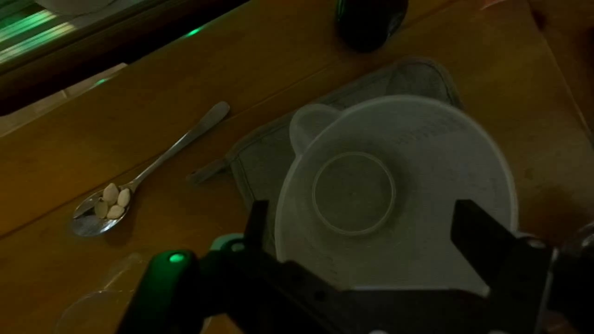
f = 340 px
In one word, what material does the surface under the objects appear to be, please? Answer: Wood
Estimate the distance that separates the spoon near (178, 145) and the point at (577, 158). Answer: My estimate is 36 centimeters.
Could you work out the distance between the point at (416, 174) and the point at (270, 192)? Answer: The distance is about 13 centimeters.
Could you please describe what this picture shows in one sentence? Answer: A dimly lit view from above shows a translucent bowl-like container resting on a grey cloth or pot holder, with a metal spoon holding a few pale pieces to its left and dark gripper fingers at the bottom edge.
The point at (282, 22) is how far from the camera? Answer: Close to 31 centimeters.
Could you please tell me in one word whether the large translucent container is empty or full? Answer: Empty
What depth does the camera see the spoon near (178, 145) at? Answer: Depth: 31 centimeters.
